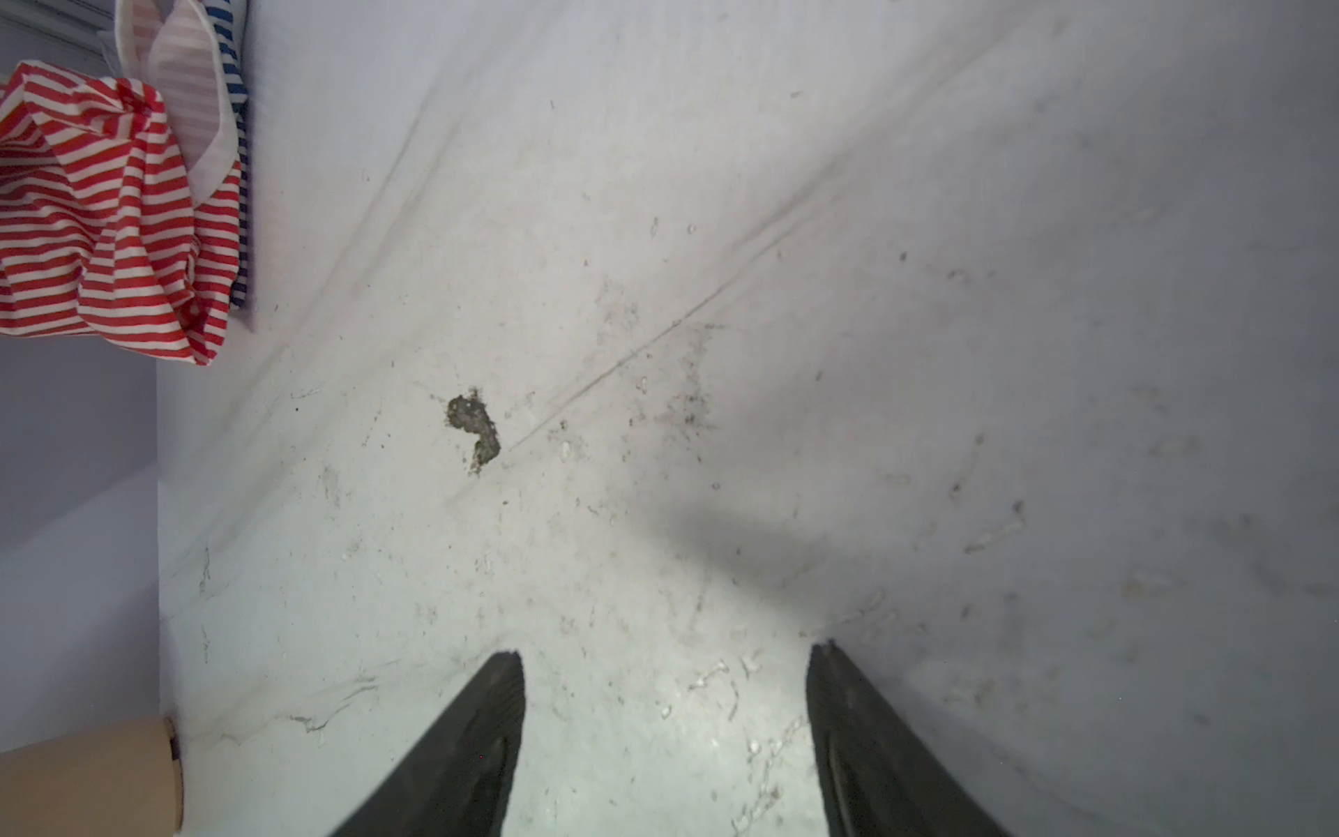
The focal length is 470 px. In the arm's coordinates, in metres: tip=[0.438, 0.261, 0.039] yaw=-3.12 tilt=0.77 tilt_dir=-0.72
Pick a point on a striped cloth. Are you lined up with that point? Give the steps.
Striped cloth: at (118, 263)
Where the gripper would land if lowered straight down: (714, 639)
Offset right in the image: about -0.321 m
Offset up in the image: about 0.124 m
Image right, in the arm's axes = (cos(yaw), sin(yaw)) = (cos(-3.12), sin(-3.12)) = (-1.000, -0.022)
Image up, in the arm's axes = (-sin(yaw), cos(yaw)) = (0.022, -1.000)
Move = offset right * image right + offset up * image up = -0.321 * (-1.000, -0.022) + 0.124 * (0.022, -1.000) = (0.324, -0.117) m
Goal = tip + move = (0.438, 0.261) + (0.324, -0.117) = (0.762, 0.144) m
Distance to move = sqrt(0.324^2 + (-0.117)^2) = 0.344 m
Lined up (within 0.02 m)? 0.344 >= 0.02, so no
